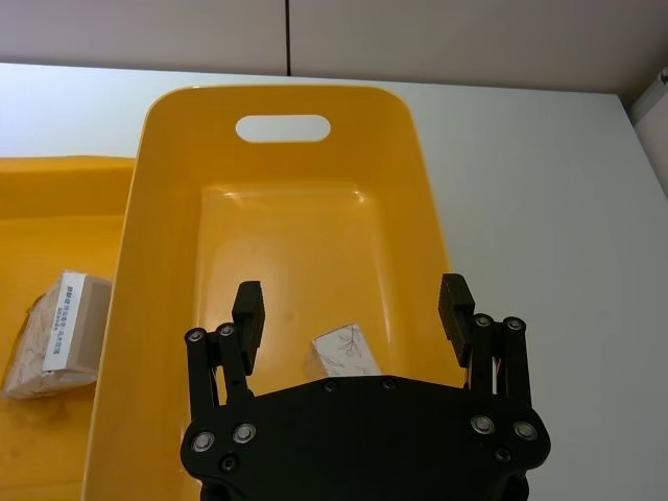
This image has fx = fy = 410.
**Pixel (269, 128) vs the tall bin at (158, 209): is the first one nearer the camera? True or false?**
false

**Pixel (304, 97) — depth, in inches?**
Looks like 12.7 inches.

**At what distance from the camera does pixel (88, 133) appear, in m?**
I'd estimate 0.454 metres.

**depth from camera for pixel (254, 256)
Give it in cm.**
Its depth is about 37.7 centimetres.

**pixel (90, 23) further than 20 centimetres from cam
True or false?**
true

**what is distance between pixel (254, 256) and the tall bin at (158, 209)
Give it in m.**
I'd say 0.097 metres.

